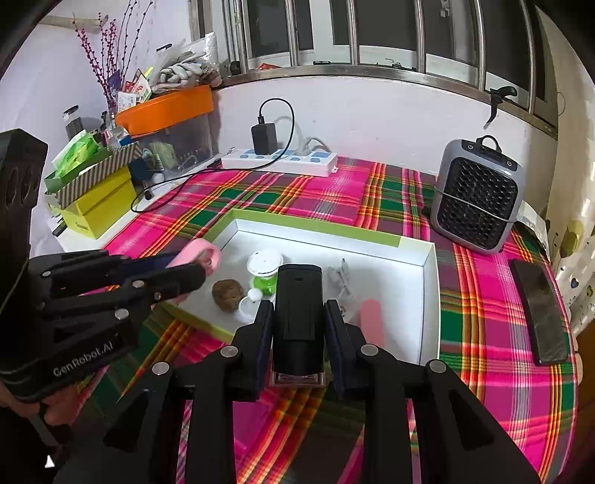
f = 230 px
- which one closer to camera, the spot at [443, 295] or the white power strip at pixel [281, 164]?
- The spot at [443, 295]
- Taking depth into account, what's the distance between the pink strip at pixel [370, 316] and the grey fan heater at pixel [478, 197] (centimeters)?
- 19.7 cm
- What's the distance to the orange-lidded bin at pixel [167, 108] from the camera position (centimeters)?
- 37.0 cm
- what is the distance from camera to the spot at [269, 93] minus the distance to the spot at [156, 267]
Measure in centimeters.
- 31.9 cm
- What is the depth separation between the pink strip at pixel [370, 316] and the grey fan heater at pixel [478, 197], the farther of the two (centimeters)?
- 3.4 cm
- Taking the spot at [450, 85] as the reference, how far behind it is the spot at [391, 164] in depth (centimeters)?
- 17.1 cm
- Need depth of the spot at [462, 104] from the camera. Measure in centimeters.
- 29.8 cm
